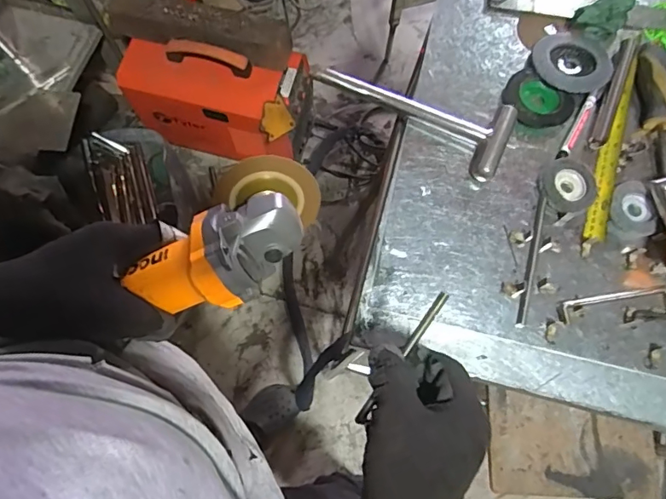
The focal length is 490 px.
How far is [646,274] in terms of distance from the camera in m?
0.541

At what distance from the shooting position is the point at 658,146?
1.938 feet

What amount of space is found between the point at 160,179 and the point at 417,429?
117.5 centimetres

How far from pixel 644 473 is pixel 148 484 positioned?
3.056ft

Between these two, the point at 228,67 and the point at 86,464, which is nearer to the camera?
the point at 86,464

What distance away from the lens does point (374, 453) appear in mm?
348

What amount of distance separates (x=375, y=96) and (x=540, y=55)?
0.215 meters

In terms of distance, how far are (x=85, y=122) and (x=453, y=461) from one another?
54.51 inches

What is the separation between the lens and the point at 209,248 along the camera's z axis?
1.242ft

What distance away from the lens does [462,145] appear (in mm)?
581

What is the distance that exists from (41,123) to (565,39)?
1088 millimetres

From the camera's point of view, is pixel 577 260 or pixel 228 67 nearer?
pixel 577 260

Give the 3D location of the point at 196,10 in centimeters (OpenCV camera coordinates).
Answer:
(-32.8, -57.4, 116.6)

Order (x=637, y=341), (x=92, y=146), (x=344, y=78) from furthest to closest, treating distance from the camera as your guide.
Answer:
(x=92, y=146), (x=344, y=78), (x=637, y=341)

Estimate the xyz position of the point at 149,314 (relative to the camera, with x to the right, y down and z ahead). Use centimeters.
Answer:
(-15.0, 5.3, 39.8)

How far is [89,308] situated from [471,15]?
0.571m

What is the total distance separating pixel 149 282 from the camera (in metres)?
0.403

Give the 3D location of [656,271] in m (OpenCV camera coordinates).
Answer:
(0.355, 0.024, 0.542)

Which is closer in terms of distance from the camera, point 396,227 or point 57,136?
point 396,227

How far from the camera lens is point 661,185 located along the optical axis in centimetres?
54.4

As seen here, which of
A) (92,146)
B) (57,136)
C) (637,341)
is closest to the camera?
(637,341)

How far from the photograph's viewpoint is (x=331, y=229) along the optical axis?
146.0cm

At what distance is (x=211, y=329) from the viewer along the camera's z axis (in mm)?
1406
